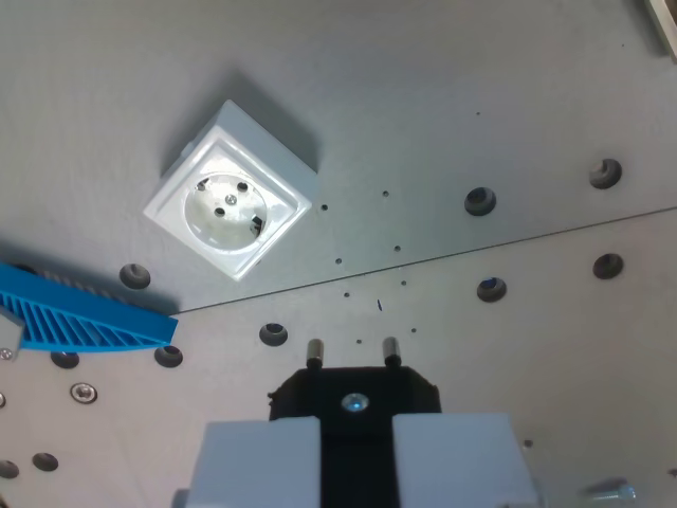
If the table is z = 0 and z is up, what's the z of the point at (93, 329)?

Relative to the table, the height of the point at (93, 329) is 2.7 cm.

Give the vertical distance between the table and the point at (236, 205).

Measured up from the table, the point at (236, 205) is at 3.4 cm.

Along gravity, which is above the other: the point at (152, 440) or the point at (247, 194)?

Of the point at (152, 440) and the point at (247, 194), the point at (247, 194) is higher.

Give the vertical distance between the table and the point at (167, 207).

Measured up from the table, the point at (167, 207) is at 5.1 cm.

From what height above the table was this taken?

The lens's height over the table is 34.4 cm.

